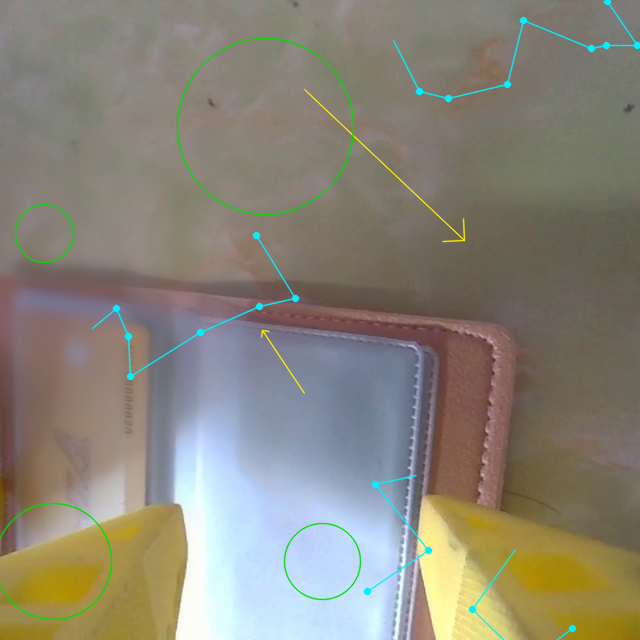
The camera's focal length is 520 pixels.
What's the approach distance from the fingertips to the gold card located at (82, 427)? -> Roughly 2.2 in ahead of the tips.
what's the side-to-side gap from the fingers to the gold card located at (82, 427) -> Around 2.5 in left.
